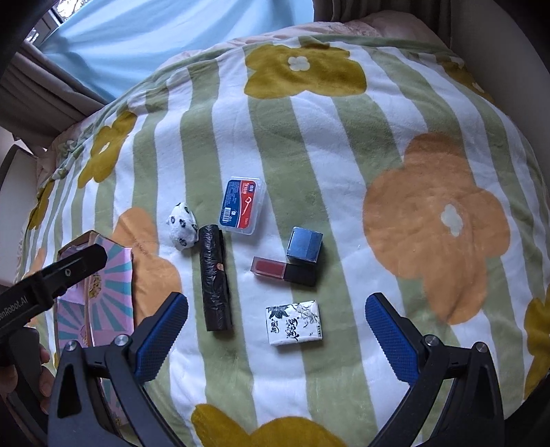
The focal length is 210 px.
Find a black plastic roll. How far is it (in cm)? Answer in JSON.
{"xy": [210, 238], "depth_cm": 28.4}
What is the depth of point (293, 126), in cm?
29.6
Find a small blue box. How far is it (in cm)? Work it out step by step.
Position in the image: (304, 244)
Opposite edges: (300, 260), (308, 229)
Size in the image = sqrt((308 - 300)^2 + (260 - 229)^2) = 32 px
Real size: about 3.8 cm
Distance from the camera = focal length * real size / size in the image = 210 * 3.8 / 32 = 24.9 cm
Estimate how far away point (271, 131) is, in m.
0.304
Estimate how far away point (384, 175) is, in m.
0.268
